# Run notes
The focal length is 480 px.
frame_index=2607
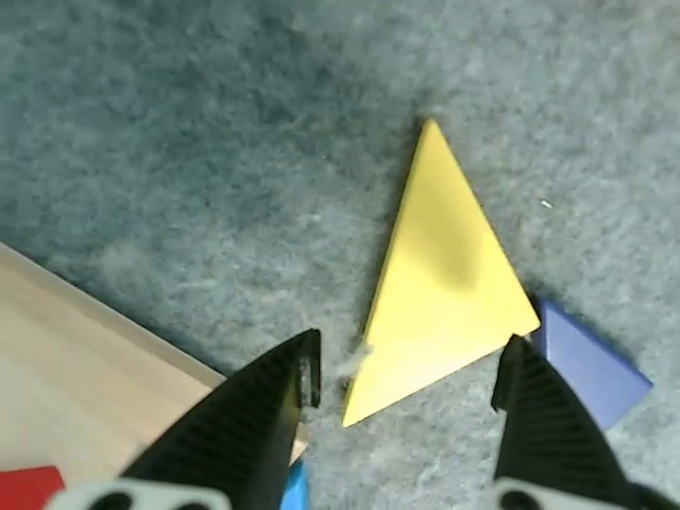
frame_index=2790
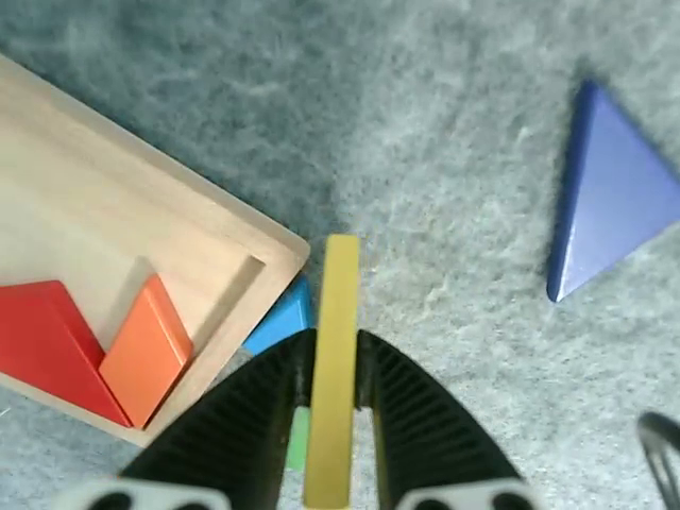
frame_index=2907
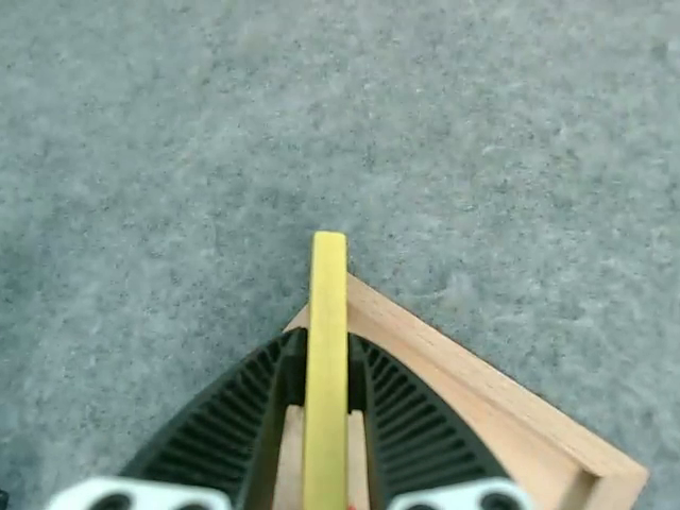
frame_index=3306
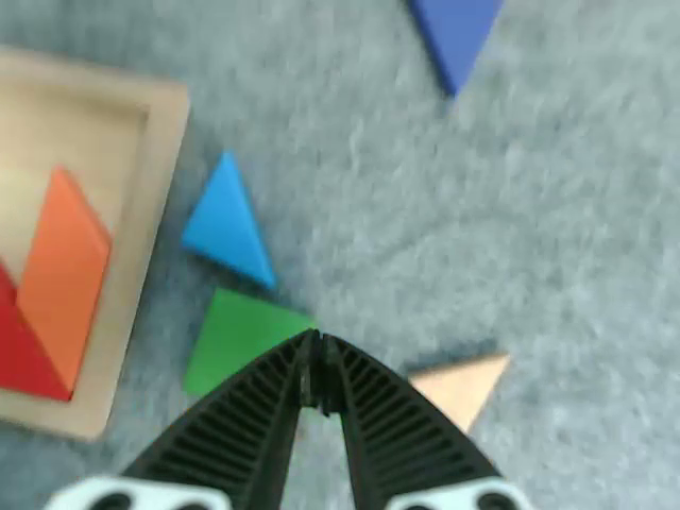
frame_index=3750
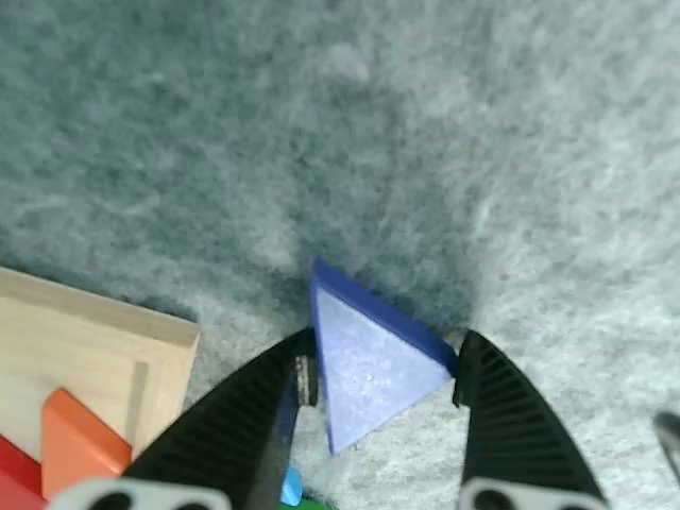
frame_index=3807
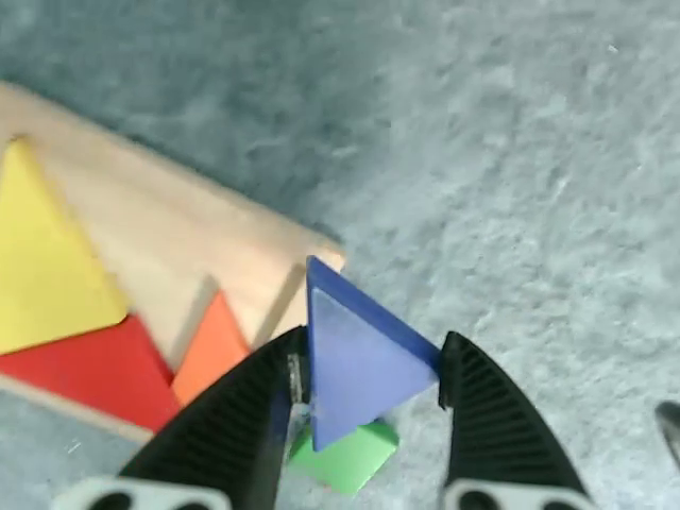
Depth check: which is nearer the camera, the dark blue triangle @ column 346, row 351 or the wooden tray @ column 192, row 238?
the dark blue triangle
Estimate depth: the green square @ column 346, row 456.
20.4 cm
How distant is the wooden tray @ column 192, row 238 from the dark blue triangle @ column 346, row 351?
8.5 cm
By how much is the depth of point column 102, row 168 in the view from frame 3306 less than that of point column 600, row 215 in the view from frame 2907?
2.5 cm
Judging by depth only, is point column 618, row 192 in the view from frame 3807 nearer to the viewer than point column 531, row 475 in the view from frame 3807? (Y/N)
N
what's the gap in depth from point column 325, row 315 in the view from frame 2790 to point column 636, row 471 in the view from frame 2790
8.7 cm
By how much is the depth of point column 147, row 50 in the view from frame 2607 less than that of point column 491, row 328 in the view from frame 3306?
3.5 cm
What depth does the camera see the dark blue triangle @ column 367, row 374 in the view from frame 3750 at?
11.1 cm
